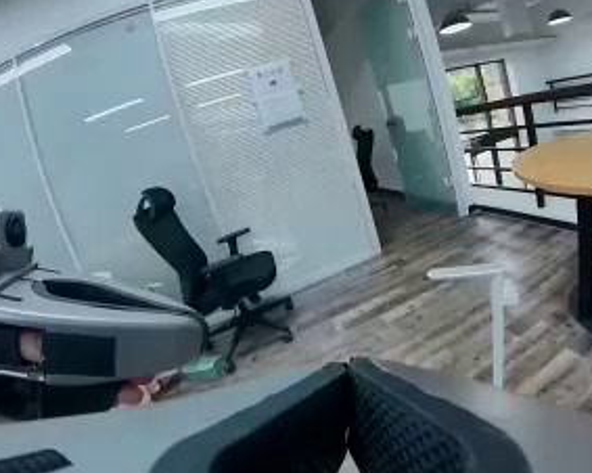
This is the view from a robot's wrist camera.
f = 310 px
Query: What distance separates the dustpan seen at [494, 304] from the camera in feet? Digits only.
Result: 1.6
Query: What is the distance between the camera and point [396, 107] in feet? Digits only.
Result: 9.8
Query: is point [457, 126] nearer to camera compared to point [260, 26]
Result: Nope.
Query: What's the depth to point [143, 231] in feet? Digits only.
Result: 5.4
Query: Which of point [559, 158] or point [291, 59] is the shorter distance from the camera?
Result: point [559, 158]
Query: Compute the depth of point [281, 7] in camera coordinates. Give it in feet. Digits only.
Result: 6.7
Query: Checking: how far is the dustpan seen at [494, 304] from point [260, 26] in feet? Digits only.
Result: 7.8
